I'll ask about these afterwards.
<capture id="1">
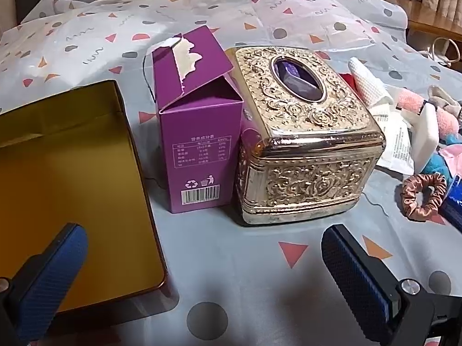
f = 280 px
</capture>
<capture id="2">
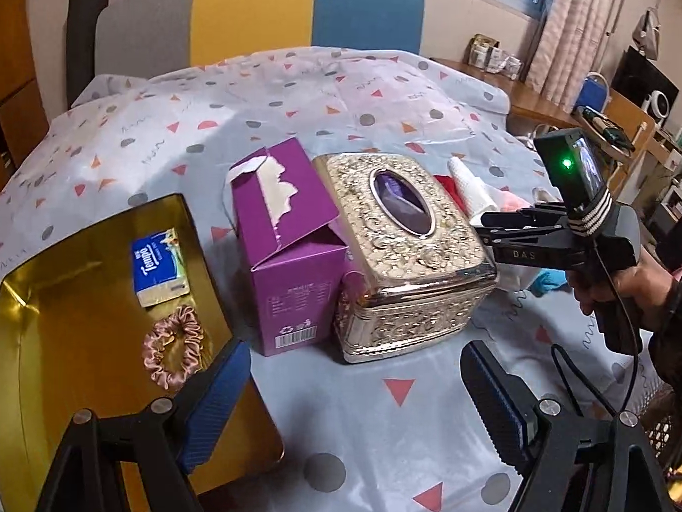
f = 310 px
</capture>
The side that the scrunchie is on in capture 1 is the right.
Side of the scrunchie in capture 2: left.
